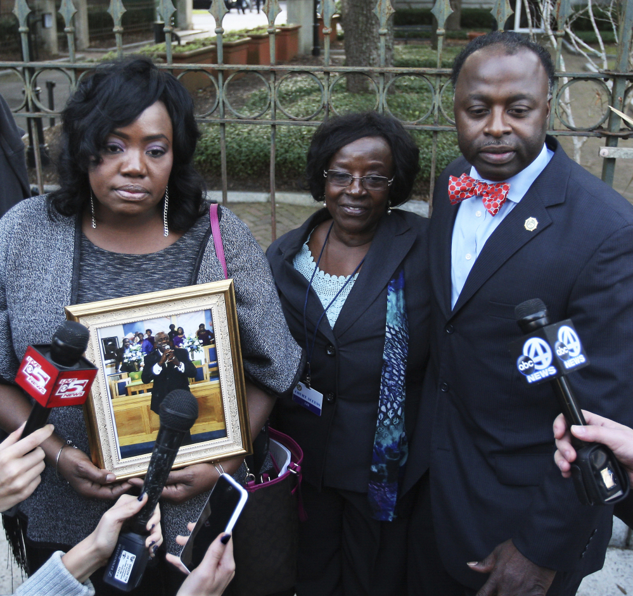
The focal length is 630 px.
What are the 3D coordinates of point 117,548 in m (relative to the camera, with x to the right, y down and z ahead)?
(-0.45, 0.56, 1.42)

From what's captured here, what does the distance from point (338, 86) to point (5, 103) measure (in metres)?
9.28

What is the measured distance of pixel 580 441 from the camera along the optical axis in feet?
4.82

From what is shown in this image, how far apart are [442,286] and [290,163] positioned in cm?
706

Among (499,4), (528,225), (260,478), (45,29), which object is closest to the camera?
(528,225)

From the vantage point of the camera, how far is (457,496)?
2.19 m

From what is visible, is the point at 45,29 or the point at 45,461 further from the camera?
the point at 45,29

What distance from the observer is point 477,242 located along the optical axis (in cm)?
216

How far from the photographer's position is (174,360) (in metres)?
1.90

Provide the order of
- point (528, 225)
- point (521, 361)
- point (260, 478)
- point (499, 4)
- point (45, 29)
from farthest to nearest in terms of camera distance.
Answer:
point (45, 29) > point (499, 4) > point (260, 478) > point (528, 225) > point (521, 361)

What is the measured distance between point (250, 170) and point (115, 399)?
7691 millimetres

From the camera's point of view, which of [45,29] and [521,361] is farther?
[45,29]

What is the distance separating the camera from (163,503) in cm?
203

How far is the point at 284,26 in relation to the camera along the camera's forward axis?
17.0m

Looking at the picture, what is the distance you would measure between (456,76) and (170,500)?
173 centimetres

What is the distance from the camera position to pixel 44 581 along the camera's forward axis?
1529 millimetres

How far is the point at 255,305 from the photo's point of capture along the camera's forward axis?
6.79 feet

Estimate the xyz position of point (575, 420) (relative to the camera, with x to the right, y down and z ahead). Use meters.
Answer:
(0.57, 0.27, 1.40)

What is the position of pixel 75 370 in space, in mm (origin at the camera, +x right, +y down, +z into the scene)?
(-496, 150, 1305)

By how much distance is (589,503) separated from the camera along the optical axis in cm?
147

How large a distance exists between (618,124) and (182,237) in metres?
2.04

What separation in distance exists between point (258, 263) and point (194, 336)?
0.37 m

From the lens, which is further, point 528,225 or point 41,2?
point 41,2
